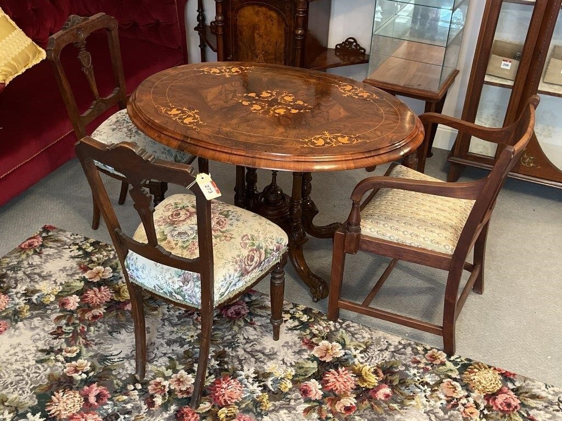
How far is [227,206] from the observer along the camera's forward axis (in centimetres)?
189

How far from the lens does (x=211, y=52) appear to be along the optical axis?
3.61 m

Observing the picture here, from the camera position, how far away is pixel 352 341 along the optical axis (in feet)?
6.72

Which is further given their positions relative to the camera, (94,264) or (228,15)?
(228,15)

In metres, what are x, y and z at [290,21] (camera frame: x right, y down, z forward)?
(0.05, -0.99, 2.88)

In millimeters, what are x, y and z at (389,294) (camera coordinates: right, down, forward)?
(450, 348, 2273)

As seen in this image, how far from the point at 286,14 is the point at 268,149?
1.46m

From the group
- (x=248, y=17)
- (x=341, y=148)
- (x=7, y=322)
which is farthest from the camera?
(x=248, y=17)

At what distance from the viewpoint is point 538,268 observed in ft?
7.98

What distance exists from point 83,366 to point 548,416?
1.57 metres

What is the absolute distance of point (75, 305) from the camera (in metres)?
2.16

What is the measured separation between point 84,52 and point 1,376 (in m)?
1.27

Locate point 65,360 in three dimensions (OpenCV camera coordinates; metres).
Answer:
(-0.76, 0.53, 1.93)

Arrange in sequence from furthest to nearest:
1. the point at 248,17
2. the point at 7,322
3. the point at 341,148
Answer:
1. the point at 248,17
2. the point at 7,322
3. the point at 341,148

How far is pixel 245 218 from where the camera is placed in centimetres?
182

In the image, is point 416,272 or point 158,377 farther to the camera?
point 416,272

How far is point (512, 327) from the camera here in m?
2.13

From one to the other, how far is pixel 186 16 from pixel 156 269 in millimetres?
2390

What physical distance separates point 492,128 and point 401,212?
1.47 feet

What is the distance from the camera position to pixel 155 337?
2023 mm

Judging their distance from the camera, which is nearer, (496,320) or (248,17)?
(496,320)

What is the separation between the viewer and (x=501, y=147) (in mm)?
2736

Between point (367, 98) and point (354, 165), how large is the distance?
502mm
